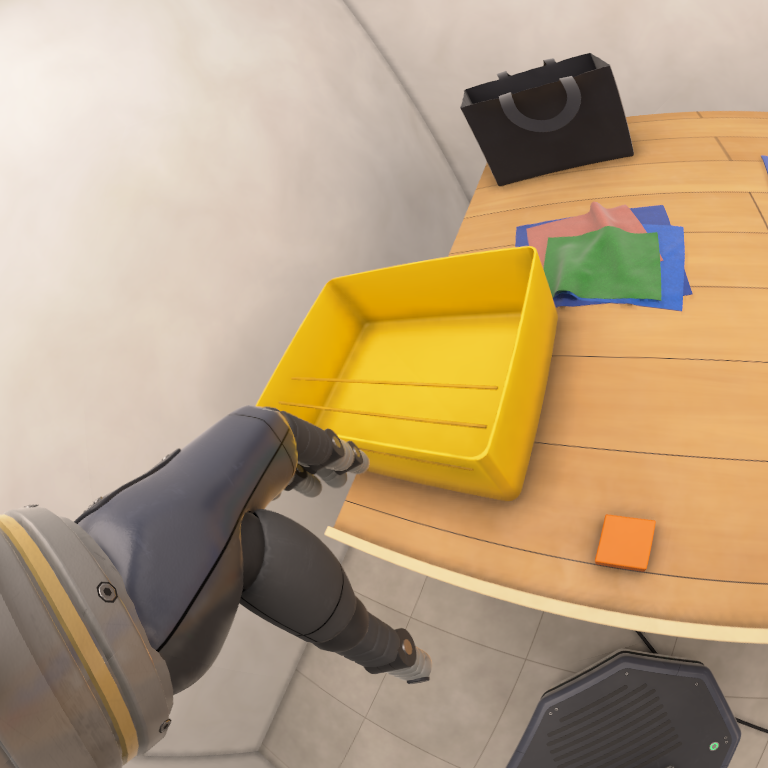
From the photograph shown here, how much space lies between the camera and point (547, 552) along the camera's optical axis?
35.5 cm

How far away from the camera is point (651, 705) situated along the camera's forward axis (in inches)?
17.03

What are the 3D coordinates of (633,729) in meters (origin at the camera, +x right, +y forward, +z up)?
(0.502, 0.419, -0.694)

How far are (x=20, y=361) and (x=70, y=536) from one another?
85.8 cm

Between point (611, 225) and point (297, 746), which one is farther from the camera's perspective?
point (297, 746)

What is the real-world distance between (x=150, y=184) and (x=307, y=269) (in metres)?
0.555

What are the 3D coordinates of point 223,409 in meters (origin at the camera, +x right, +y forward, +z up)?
(-0.427, 0.954, -0.068)

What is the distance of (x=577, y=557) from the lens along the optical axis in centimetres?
33.4

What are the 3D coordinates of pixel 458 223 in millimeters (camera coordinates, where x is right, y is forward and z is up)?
(403, 1916, 868)

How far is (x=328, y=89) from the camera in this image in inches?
45.05

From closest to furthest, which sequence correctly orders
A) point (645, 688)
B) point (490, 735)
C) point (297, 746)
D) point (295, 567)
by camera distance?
point (295, 567), point (645, 688), point (490, 735), point (297, 746)

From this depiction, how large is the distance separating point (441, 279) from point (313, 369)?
264 mm

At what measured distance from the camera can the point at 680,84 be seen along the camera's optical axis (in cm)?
89.7

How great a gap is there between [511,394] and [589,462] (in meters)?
0.136

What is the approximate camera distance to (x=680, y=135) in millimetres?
570

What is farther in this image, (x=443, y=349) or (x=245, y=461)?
(x=443, y=349)

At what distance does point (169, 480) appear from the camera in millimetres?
80

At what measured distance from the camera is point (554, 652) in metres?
0.791

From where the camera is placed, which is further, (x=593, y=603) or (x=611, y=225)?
(x=611, y=225)

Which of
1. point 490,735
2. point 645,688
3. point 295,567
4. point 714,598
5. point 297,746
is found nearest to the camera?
point 295,567

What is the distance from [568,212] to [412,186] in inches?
44.47

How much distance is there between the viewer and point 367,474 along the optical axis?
0.546 metres

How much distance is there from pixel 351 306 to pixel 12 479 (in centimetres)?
82.9
